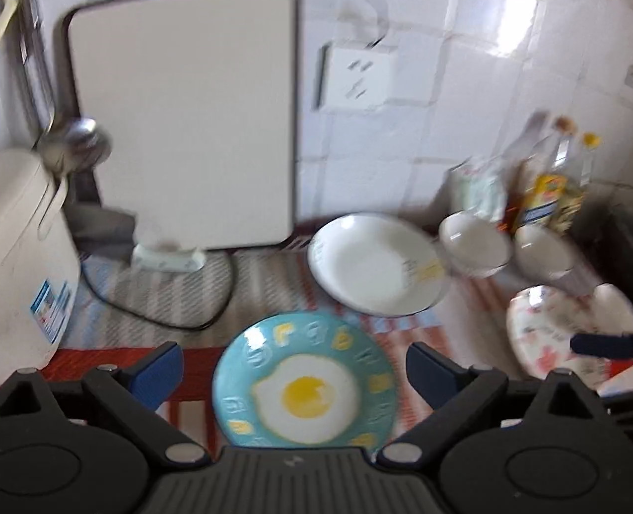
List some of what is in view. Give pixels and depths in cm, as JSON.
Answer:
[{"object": "white plate", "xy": [379, 264], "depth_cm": 55.1}, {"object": "pink rabbit plate", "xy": [550, 331], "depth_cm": 48.8}, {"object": "counter", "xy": [198, 296], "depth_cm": 47.2}, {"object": "blue fried-egg plate", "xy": [305, 383], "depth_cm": 40.0}]

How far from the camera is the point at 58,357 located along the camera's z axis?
36.6cm

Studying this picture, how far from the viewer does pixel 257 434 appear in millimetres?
345

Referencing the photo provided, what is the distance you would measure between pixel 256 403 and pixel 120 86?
39.1 centimetres

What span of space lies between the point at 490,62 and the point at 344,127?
0.25 m

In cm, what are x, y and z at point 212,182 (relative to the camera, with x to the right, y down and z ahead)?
(-13.3, -9.6, 45.9)

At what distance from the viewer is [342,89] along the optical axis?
43.8cm

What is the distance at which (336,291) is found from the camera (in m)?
0.49

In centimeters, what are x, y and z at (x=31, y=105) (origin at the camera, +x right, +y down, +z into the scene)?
(-34.2, -18.7, 32.3)

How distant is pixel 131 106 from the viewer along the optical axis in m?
0.37

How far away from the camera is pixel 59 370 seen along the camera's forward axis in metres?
0.35

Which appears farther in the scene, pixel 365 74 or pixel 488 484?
pixel 365 74

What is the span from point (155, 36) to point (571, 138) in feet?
2.31

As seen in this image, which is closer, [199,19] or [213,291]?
[199,19]

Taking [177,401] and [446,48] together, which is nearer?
[177,401]

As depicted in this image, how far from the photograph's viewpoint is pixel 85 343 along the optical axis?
1.279ft

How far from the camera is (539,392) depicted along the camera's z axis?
78 mm

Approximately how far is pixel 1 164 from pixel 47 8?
0.19m
